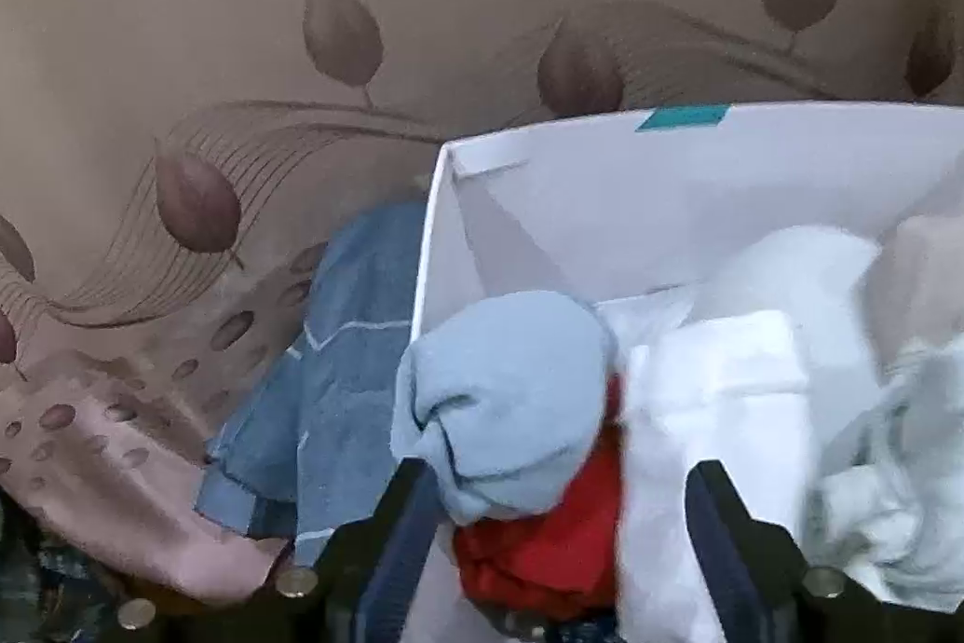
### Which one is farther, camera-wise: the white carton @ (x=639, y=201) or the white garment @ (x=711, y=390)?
the white carton

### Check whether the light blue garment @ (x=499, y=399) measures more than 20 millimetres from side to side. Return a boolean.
true

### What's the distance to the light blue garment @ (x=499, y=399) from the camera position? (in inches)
about 5.5 inches

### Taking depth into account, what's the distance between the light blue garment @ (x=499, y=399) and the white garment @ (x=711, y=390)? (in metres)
about 0.055 metres

